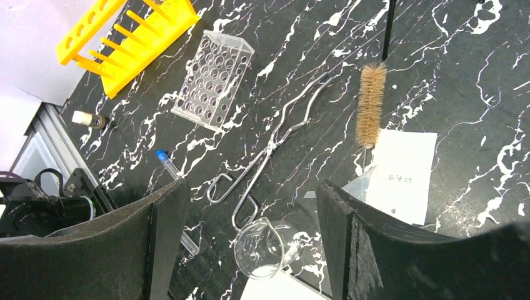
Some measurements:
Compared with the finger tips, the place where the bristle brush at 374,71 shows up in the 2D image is higher.
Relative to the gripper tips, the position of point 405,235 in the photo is lower.
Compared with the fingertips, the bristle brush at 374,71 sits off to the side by 13 centimeters right.
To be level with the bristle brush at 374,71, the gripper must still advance 18 centimeters.
